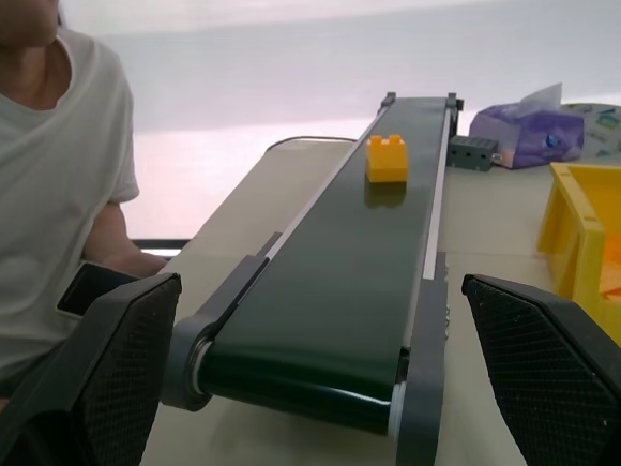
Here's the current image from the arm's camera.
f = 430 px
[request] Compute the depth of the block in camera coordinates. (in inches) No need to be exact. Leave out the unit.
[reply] 14
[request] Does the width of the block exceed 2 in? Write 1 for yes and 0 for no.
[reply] 0
